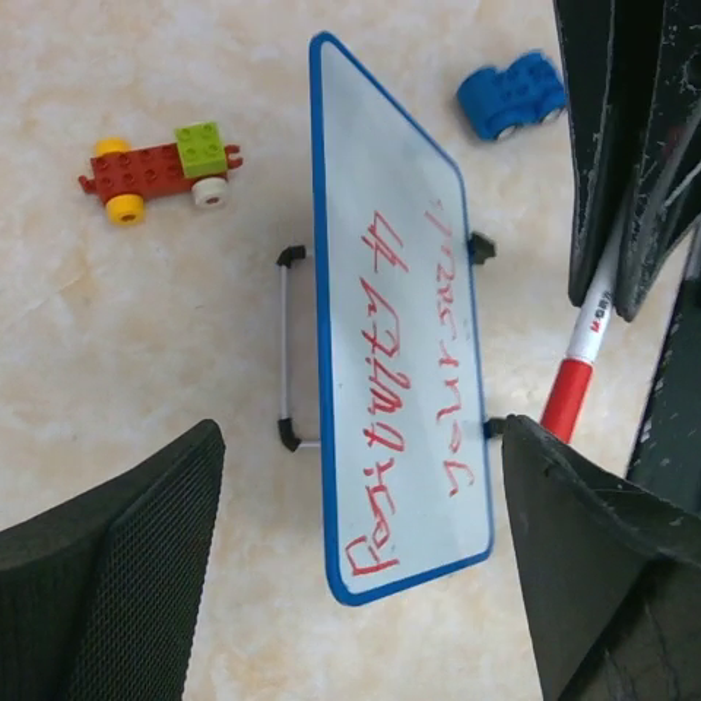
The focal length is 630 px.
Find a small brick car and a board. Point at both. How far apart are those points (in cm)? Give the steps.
Small brick car: pixel (510, 98), depth ≈ 52.6 cm
Board: pixel (402, 444), depth ≈ 35.3 cm
Difference in the image plane ≈ 28.2 cm
Depth difference = 52.6 - 35.3 = 17.3 cm
Straight-line distance = √(difference in the image plane² + depth difference²) = √(28.2² + 17.3²) = 33.1 cm
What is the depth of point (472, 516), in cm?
42.7
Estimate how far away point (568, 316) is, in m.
0.53
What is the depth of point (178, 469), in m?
0.11
